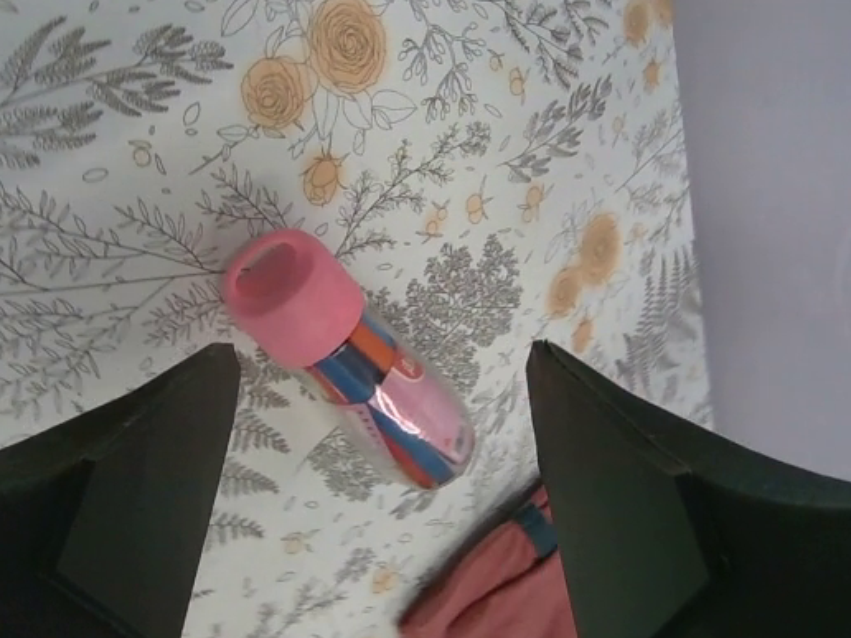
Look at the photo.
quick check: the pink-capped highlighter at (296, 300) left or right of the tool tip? left
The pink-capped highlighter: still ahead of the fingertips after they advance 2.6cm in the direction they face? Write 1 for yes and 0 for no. 1
